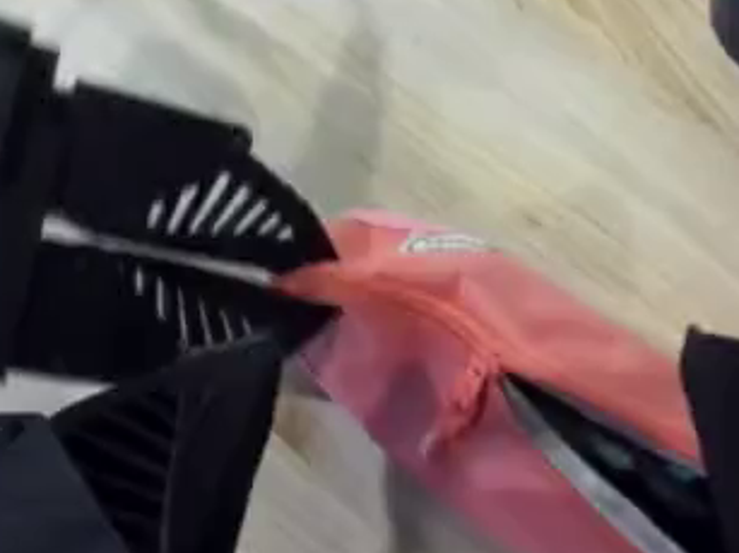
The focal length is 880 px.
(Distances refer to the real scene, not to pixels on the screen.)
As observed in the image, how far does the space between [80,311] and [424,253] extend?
4.62 inches

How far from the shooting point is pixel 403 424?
12.90 inches

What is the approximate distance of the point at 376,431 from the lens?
34.0 centimetres

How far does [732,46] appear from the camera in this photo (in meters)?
0.37

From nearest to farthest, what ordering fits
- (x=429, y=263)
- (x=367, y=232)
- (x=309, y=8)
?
(x=429, y=263) < (x=367, y=232) < (x=309, y=8)

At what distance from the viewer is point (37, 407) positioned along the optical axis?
42.8 centimetres

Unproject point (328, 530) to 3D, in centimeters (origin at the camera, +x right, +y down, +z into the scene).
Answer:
(-1.7, 11.0, 38.3)

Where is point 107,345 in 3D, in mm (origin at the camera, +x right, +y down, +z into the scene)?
(-75, 20, 265)

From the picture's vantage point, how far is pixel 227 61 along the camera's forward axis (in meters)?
0.44

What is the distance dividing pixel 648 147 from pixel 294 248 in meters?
0.17

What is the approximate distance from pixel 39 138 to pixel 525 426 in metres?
0.17

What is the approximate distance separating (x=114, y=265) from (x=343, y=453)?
0.517 ft

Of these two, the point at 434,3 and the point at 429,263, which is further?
the point at 434,3

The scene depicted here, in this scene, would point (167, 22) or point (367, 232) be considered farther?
point (167, 22)

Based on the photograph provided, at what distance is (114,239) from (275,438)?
0.495 ft

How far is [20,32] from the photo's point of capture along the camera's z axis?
0.822 ft

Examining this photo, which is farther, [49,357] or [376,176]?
[376,176]

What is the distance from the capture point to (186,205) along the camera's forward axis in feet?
0.92

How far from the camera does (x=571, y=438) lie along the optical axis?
0.28 meters

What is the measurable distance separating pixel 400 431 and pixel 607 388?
84mm

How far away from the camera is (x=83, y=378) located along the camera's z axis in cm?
26.3

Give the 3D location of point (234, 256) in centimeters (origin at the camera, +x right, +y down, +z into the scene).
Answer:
(-4.2, -0.6, 28.9)

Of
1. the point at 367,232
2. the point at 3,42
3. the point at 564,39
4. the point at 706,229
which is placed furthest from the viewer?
the point at 564,39
